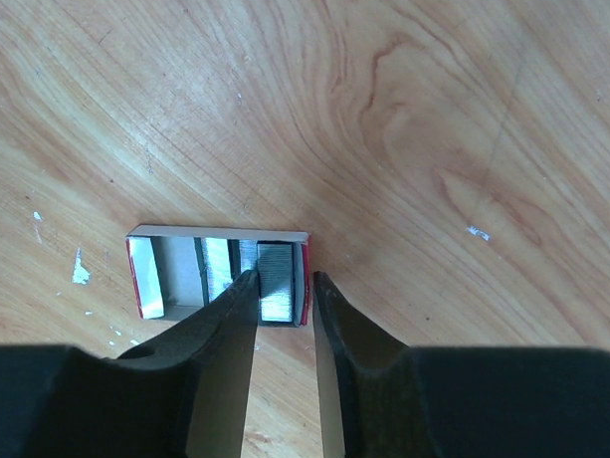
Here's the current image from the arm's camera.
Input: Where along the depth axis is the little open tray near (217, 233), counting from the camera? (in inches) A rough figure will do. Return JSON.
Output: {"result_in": 6}
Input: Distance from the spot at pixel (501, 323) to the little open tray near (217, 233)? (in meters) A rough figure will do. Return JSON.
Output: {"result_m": 0.12}
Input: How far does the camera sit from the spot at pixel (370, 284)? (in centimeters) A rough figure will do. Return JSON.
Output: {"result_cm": 15}
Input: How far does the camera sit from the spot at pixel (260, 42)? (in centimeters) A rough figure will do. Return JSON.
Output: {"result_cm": 12}
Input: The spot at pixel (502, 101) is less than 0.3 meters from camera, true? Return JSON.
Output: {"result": true}
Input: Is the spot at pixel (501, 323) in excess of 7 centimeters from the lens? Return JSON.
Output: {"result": true}
